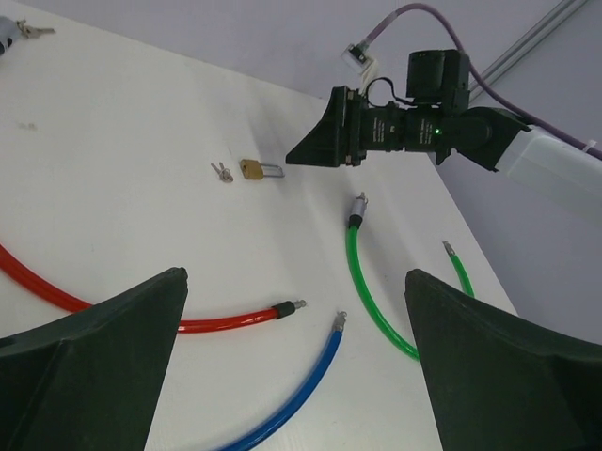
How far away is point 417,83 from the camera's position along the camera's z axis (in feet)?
1.41

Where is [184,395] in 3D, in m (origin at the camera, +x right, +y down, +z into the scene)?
(-0.106, 0.147, 0.325)

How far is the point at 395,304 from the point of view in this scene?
0.55 meters

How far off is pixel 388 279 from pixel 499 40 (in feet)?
1.98

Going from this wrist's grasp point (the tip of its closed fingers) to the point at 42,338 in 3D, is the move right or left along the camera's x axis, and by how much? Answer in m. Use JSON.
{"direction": "left", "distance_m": 0.052}

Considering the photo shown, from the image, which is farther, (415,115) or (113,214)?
(415,115)

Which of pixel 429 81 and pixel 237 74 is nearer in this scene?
pixel 429 81

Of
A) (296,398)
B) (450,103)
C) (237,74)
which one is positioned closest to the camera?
(296,398)

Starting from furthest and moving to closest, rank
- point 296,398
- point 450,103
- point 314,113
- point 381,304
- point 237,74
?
point 314,113 → point 237,74 → point 381,304 → point 450,103 → point 296,398

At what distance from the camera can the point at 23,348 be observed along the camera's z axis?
7.0 centimetres

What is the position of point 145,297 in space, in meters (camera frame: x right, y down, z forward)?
(-0.048, 0.020, 0.111)

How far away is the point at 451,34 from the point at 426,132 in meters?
0.39

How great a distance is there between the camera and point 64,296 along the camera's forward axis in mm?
304

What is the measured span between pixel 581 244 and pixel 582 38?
416 millimetres

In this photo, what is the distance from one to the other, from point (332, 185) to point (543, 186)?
316mm

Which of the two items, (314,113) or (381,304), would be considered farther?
(314,113)

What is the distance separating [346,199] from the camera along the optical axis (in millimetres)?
623

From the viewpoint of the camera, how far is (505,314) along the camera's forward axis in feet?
0.32

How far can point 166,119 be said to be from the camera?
48.5 cm

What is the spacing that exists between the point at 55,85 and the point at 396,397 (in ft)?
1.82

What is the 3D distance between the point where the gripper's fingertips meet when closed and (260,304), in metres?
0.28

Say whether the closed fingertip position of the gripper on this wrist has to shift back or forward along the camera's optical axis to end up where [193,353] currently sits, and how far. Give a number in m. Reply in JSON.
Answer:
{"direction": "forward", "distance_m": 0.198}

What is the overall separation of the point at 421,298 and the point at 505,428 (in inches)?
2.20

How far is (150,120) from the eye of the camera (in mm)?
468

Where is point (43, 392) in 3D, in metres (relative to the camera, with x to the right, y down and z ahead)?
(-0.049, 0.030, 0.068)

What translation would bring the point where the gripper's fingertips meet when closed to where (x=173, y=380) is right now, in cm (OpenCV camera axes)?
(-11.3, 11.6, 17.7)

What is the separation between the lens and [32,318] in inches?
11.43
